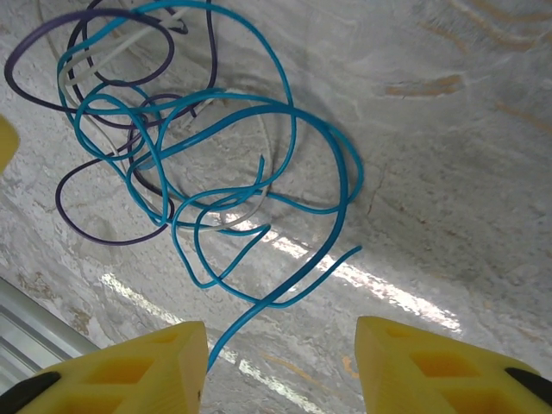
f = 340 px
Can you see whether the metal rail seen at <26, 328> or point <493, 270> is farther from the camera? the metal rail seen at <26, 328>
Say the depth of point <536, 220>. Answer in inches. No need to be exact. 4in
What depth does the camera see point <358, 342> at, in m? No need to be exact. 0.09m
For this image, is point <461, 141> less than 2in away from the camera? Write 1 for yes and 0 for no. 0
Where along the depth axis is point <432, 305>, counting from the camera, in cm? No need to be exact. 13cm
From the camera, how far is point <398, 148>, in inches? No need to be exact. 5in
